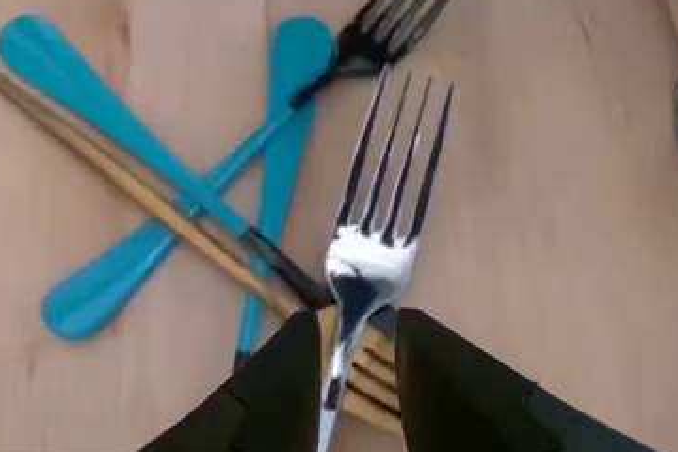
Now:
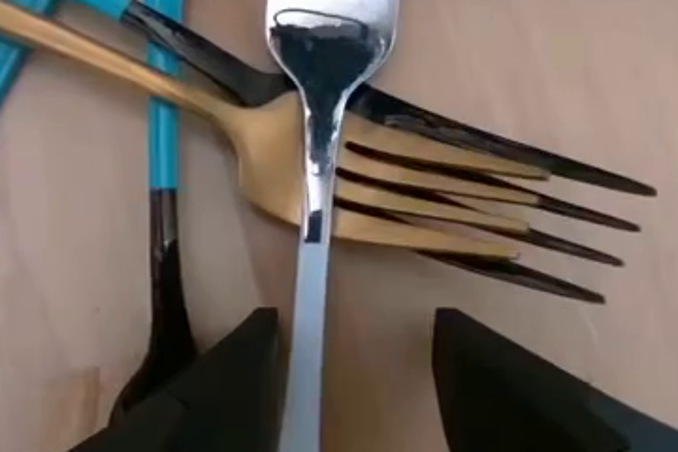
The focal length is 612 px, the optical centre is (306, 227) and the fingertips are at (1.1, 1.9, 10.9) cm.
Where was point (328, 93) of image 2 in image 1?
[358, 308]
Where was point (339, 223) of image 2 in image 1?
[350, 400]
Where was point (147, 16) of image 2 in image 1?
[257, 238]
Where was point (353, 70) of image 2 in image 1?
[377, 296]
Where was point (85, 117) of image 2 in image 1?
[204, 291]
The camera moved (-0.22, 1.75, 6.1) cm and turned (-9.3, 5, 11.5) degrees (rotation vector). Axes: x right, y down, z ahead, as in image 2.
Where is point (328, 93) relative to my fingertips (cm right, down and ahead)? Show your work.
In image 1: (358, 308)
Lens distortion: small
Without the rotation = (358, 308) rotated by (9.3, -5, -11.5) degrees = (310, 202)
Parallax in y = 202 - 93 = 109 px
Pixels from centre = 202 - 227 = -25 px
Depth = (focal length * move down - pixels from centre * move ahead) / parallax = (612 * 1.75 - (-25) * 6.1) / 109 = (1071 - (-152.5)) / 109 = 1223.5 / 109 = 11.2 cm
Right of the camera = (x - centre x) * depth / focal length = (328 - 306) * 11.2 / 612 = 0.4 cm
Down from the camera = (y - centre y) * depth / focal length = (93 - 227) * 11.2 / 612 = -2.5 cm
From the fingertips = (right, down, depth) - fingertips = (0.4, -2.5, 11.2) - (1.1, 1.9, 10.9) = (-0.7, -4.4, 0.3) cm
Between the fingers? no
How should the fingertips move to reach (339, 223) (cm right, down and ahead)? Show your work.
In image 1: (350, 400)
Lens distortion: small
Without the rotation = (350, 400) rotated by (9.3, -5, -11.5) degrees = (319, 290)
Parallax in y = 290 - 223 = 67 px
Pixels from centre = 290 - 227 = 63 px
Depth = (focal length * move down - pixels from centre * move ahead) / parallax = (612 * 1.75 - 63 * 6.1) / 67 = (1071 - 384.3) / 67 = 686.7 / 67 = 10.2 cm
Right of the camera = (x - centre x) * depth / focal length = (339 - 306) * 10.2 / 612 = 0.5 cm
Down from the camera = (y - centre y) * depth / focal length = (223 - 227) * 10.2 / 612 = -0.1 cm
From the fingertips = (right, down, depth) - fingertips = (0.5, -0.1, 10.2) - (1.1, 1.9, 10.9) = (-0.6, -2.0, -0.7) cm
Between the fingers? no
